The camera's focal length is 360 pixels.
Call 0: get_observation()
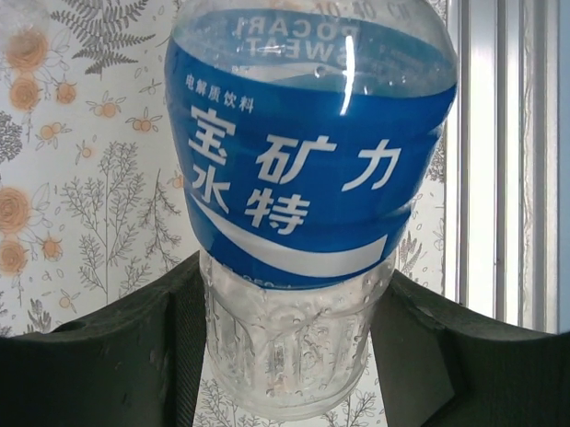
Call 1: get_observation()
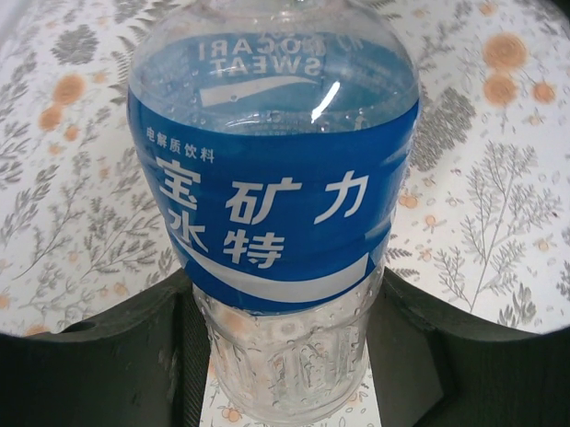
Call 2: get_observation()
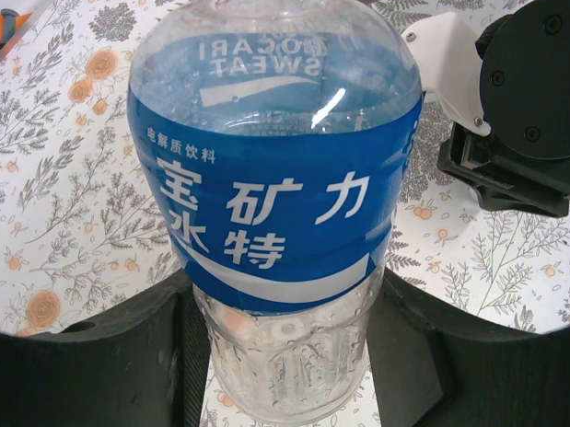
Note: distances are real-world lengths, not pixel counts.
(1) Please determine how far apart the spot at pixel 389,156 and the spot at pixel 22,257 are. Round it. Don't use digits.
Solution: forty-six centimetres
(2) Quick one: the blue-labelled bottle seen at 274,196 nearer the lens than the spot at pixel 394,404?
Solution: yes
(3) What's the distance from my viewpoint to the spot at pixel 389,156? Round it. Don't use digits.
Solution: seven centimetres
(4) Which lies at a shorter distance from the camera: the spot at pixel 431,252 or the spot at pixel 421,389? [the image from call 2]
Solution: the spot at pixel 421,389
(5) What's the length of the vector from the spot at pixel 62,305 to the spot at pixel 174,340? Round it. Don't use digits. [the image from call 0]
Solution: twenty-seven centimetres
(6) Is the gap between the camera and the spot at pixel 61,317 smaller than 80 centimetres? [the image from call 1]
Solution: yes
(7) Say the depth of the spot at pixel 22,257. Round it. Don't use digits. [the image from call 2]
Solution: forty centimetres
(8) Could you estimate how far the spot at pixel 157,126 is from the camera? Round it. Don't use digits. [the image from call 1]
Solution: six centimetres
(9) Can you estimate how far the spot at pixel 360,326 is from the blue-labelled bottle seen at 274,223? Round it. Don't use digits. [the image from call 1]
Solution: six centimetres
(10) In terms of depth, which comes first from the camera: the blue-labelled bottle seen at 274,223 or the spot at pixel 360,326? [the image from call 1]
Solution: the blue-labelled bottle seen at 274,223
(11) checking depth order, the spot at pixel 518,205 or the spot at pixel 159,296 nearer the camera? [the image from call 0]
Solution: the spot at pixel 159,296
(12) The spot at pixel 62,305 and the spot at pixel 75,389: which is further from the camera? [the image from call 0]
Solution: the spot at pixel 62,305
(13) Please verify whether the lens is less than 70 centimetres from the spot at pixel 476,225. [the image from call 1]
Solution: yes
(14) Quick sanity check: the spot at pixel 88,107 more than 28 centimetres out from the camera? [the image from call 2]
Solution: yes
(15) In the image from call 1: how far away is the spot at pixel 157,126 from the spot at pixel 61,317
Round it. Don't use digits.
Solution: forty centimetres
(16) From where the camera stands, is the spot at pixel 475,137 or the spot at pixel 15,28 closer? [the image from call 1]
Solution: the spot at pixel 475,137
